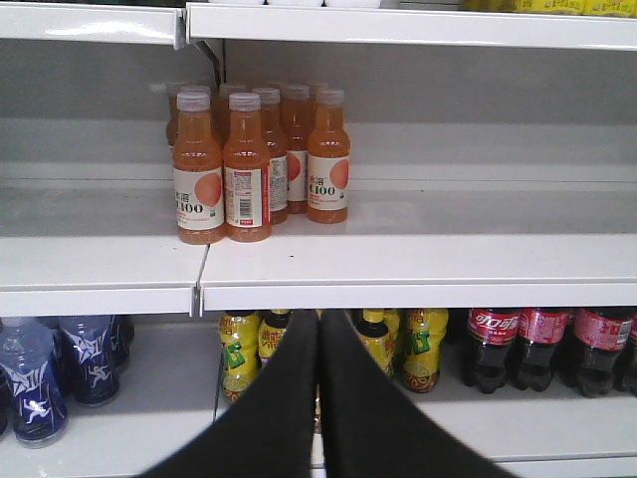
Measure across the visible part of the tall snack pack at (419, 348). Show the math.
True span ≈ 5.7 cm
Edge pixels: (405, 347), (440, 351)
Span in pixels = √((440 - 405)² + (351 - 347)²) = 35 px
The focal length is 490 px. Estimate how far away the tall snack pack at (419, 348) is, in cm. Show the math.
Depth = focal length × true span / span in pixels = 490 × 5.7 / 35 = 79.8 cm
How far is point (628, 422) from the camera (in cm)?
79.7
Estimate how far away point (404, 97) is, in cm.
85.2
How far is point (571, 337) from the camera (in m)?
0.844
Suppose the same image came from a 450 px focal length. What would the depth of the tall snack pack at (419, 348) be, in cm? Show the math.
Depth = focal length × true span / span in pixels = 450 × 5.7 / 35 = 73.3 cm
